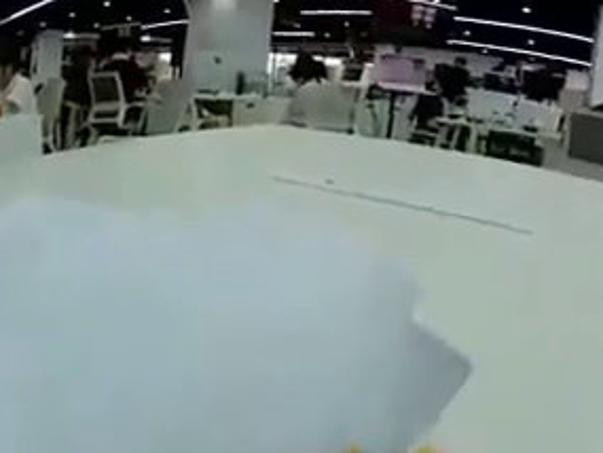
<question>For this image, is the camera closer to the spot at pixel (455, 320) or not, when compared with the spot at pixel (534, 132)?</question>
<answer>yes</answer>
<question>How far apart, point to point, are the spot at pixel (405, 113) and the spot at pixel (314, 223), in metres?</question>
<answer>3.001</answer>
<question>Report the point-to-point distance between the spot at pixel (119, 68) and the spot at pixel (534, 132). Measure in metres.</question>
<answer>3.529</answer>
<question>Quick one: the spot at pixel (405, 113) nearer the lens than the spot at pixel (301, 382)?</question>
<answer>no</answer>
<question>What is the distance between the spot at pixel (455, 320) and the spot at pixel (301, 382), measured point to point, in metres?</question>
<answer>0.096</answer>
<question>Compare the depth of the spot at pixel (314, 407) and the spot at pixel (314, 223); which is closer to the camera?</question>
<answer>spot at pixel (314, 407)</answer>
